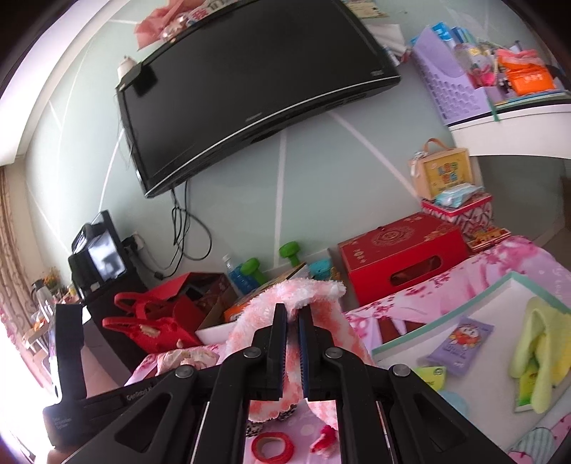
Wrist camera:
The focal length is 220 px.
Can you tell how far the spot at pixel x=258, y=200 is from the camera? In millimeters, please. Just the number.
743
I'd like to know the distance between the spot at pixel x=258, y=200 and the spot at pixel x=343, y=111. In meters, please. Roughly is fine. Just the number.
0.43
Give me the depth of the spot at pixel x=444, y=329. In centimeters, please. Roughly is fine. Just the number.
26
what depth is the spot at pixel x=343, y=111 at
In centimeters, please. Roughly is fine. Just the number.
61
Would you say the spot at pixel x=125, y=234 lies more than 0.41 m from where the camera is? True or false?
True.
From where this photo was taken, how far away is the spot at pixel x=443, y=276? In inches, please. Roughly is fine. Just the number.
15
